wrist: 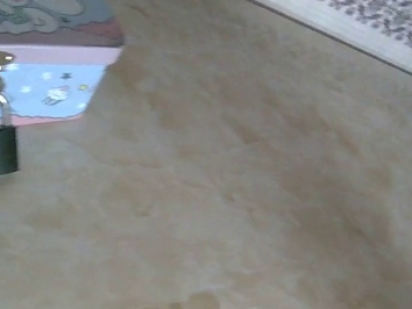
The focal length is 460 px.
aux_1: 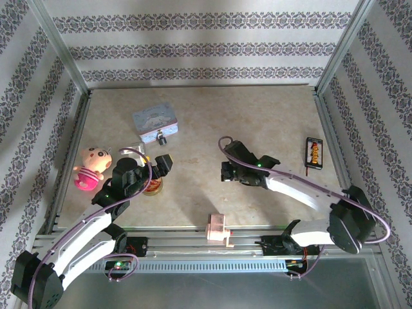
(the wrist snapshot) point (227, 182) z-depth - 386 millimeters
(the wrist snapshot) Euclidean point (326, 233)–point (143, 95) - 206 millimeters
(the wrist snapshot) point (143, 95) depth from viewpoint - 396 millimeters
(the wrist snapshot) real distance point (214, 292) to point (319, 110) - 313 millimeters
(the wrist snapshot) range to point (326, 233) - 418 millimeters
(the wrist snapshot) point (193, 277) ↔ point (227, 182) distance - 101 millimeters
